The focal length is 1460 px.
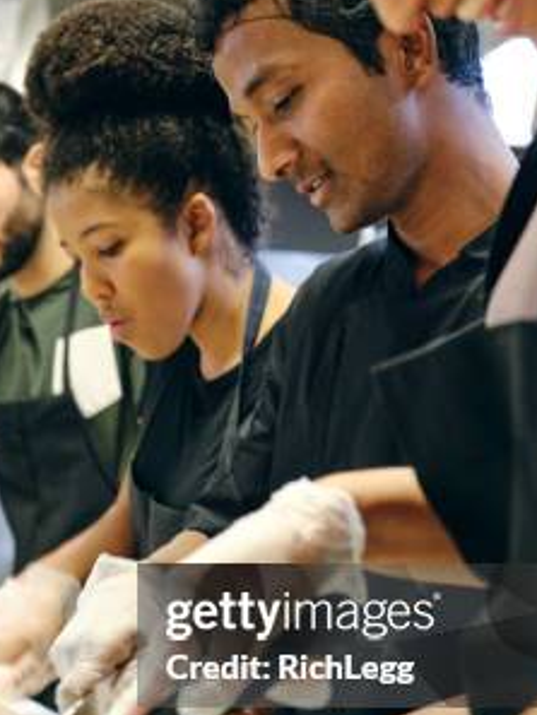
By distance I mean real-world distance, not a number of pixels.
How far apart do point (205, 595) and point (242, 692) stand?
0.07 meters

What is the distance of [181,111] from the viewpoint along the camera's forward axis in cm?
183

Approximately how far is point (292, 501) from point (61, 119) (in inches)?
39.1

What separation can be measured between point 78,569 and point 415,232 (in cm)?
76

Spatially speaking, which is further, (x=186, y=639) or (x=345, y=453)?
(x=345, y=453)

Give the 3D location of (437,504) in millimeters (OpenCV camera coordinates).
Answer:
(118, 103, 1027)

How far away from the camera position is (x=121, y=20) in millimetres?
1813

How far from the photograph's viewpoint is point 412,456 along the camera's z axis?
1039 millimetres

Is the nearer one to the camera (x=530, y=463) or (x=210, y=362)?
(x=530, y=463)

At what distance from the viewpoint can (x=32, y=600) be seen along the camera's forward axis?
6.03 ft

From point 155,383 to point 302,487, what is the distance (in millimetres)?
1010

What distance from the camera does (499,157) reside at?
148 cm

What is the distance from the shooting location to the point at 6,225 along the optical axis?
294 cm

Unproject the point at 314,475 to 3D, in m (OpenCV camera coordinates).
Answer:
(0.05, 0.12, 1.50)

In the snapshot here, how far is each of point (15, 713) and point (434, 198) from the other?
0.79 metres

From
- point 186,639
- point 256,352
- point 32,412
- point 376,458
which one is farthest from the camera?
point 32,412

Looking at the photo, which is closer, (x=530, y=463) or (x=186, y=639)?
(x=530, y=463)

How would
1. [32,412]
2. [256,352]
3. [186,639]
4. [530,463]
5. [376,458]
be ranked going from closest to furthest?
[530,463], [186,639], [376,458], [256,352], [32,412]

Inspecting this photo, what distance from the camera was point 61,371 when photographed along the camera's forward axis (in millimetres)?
2777

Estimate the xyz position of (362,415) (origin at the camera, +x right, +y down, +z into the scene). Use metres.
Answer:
(0.09, 0.06, 1.46)

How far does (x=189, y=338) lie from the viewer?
1.91 meters

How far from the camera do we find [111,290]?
6.15ft

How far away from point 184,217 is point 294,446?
1.42 feet
